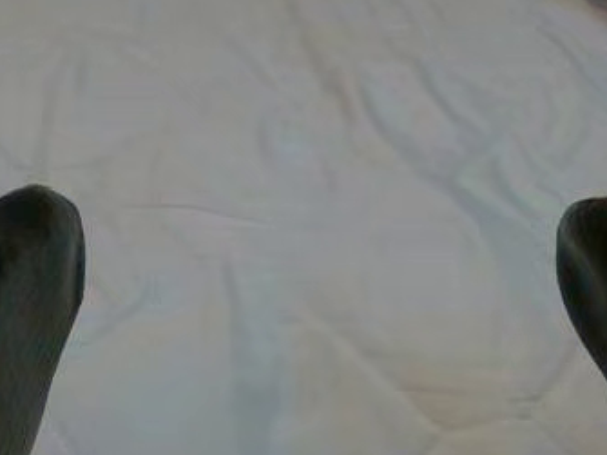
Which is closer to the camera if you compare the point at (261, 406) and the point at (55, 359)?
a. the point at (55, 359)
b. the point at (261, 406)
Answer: a
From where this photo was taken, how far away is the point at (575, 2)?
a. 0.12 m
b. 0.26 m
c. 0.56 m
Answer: c
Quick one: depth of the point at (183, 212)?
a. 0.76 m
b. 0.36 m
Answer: b
